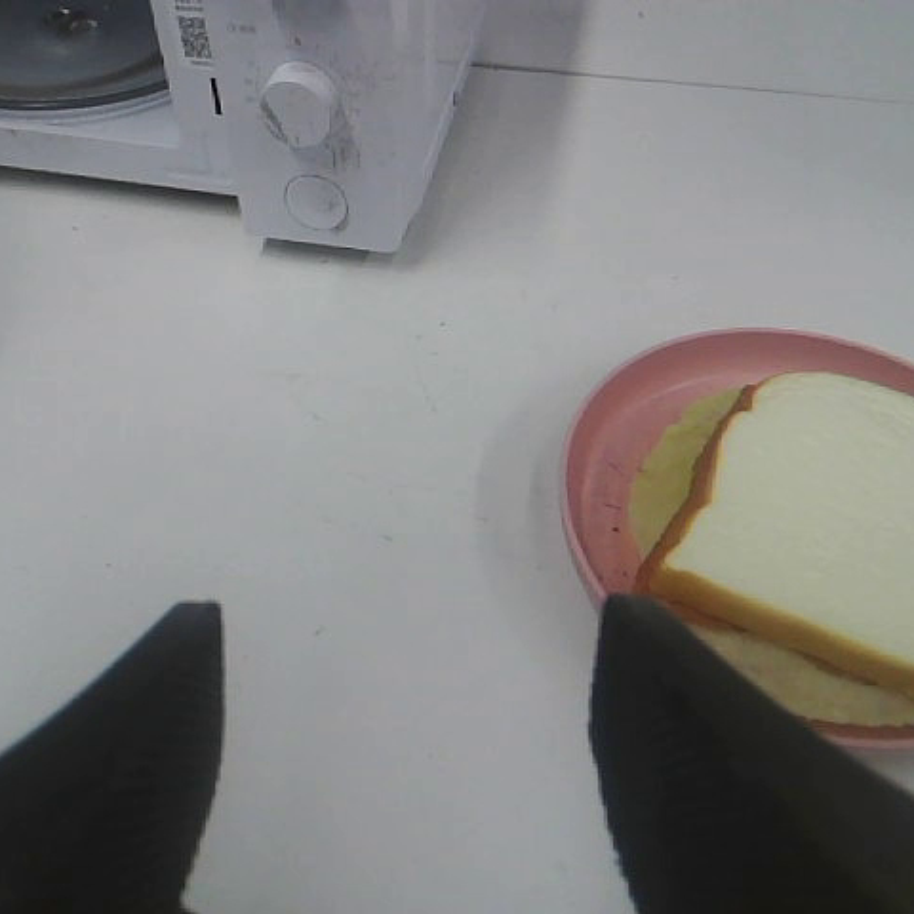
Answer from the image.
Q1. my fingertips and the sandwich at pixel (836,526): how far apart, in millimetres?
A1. ~299 mm

